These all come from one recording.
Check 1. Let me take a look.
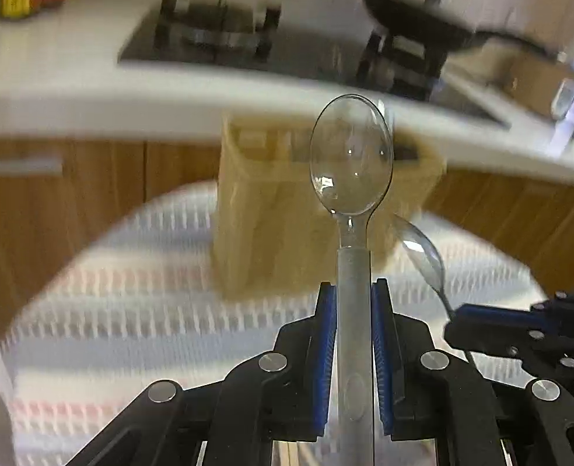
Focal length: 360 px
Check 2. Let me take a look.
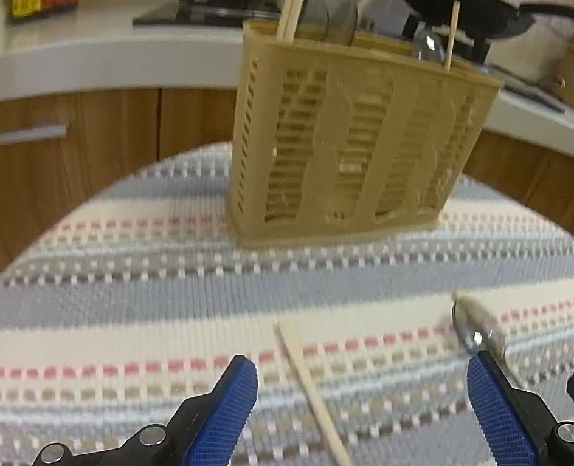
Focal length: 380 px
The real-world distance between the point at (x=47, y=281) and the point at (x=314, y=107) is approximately 20.8 centimetres.
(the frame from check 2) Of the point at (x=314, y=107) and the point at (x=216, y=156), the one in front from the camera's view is the point at (x=314, y=107).
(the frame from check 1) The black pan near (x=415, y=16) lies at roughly 55.8 centimetres from the camera.
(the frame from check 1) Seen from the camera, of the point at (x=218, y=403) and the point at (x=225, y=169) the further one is the point at (x=225, y=169).
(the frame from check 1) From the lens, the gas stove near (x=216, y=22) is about 52.6 centimetres away.
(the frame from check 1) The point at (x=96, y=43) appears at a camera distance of 40.8 centimetres.
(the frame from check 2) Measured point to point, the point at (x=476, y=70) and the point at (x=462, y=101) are 6.1 centimetres apart.
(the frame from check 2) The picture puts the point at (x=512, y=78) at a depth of 89.1 centimetres.
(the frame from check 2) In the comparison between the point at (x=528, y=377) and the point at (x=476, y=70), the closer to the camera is the point at (x=528, y=377).
